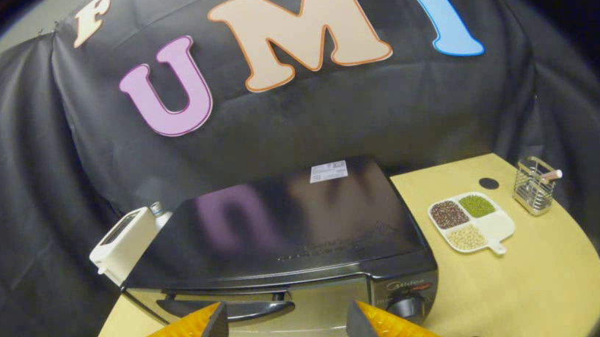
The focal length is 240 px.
- Looking at this photo, what's the depth of the point at (x=412, y=283)? [centimetres] Just the number.
= 15
- How far is it from the toaster oven at (x=282, y=254) over to the point at (x=298, y=198)? [centimetres] Just the number.
= 10
- Which is further off, the point at (x=364, y=127) or the toaster oven at (x=282, y=254)?
= point at (x=364, y=127)
- I want to know how far the point at (x=165, y=165) is from the camera. [centimetres] Just the number.
= 70
- Roughly how far is the point at (x=165, y=165) from the point at (x=345, y=215) in the actual scene? [centimetres] Just the number.
= 67
